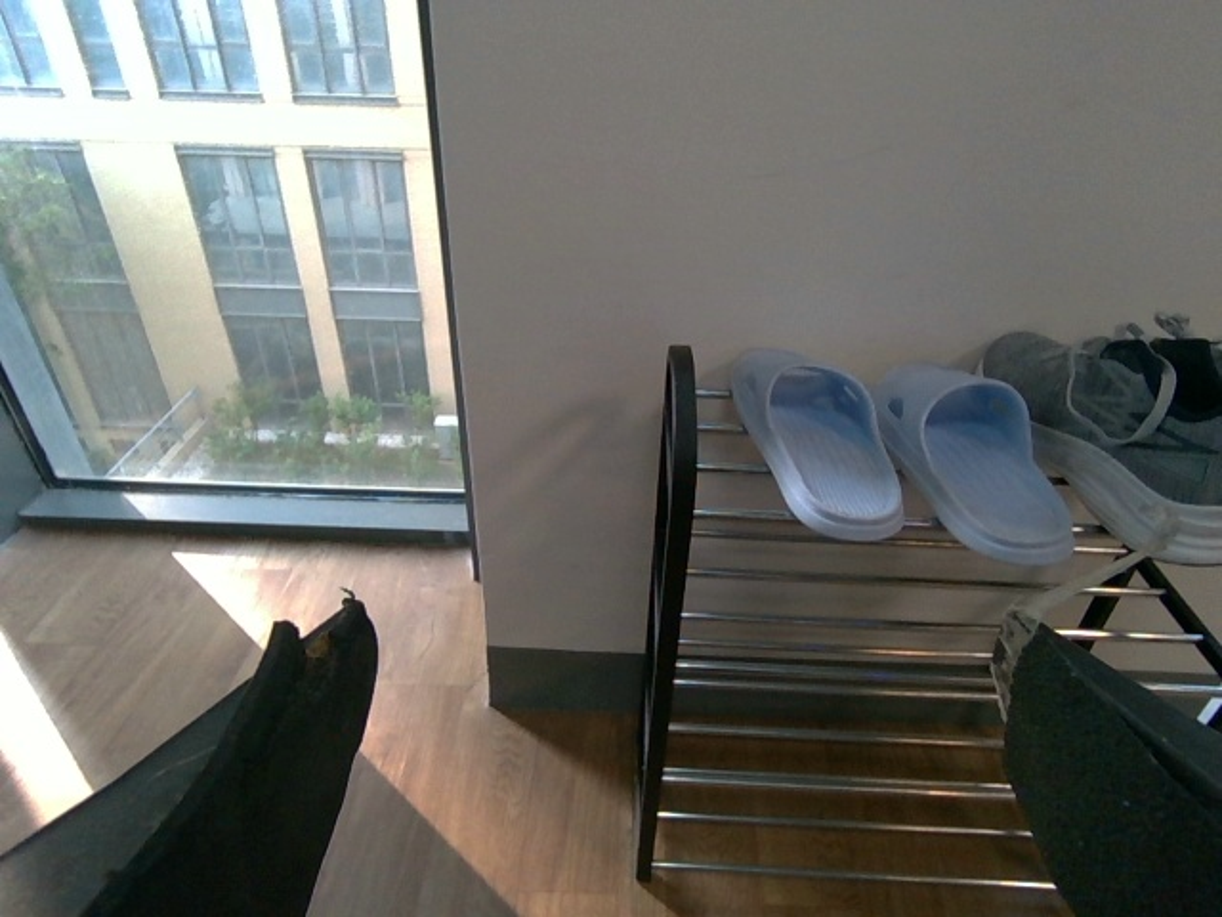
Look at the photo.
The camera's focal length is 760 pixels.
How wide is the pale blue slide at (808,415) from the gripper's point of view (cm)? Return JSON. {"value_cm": 8.5}
